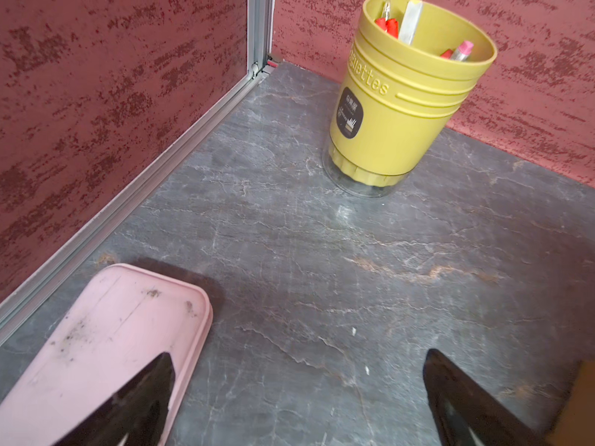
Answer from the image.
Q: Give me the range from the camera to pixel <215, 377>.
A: The camera is 7.4 in from pixel <215, 377>.
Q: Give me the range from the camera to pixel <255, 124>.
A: The camera is 13.6 in from pixel <255, 124>.
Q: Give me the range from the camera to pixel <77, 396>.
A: The camera is 5.8 in from pixel <77, 396>.
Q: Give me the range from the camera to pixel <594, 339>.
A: The camera is 10.1 in from pixel <594, 339>.
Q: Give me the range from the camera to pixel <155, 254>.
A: The camera is 9.0 in from pixel <155, 254>.
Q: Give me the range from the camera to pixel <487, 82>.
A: The camera is 15.2 in from pixel <487, 82>.
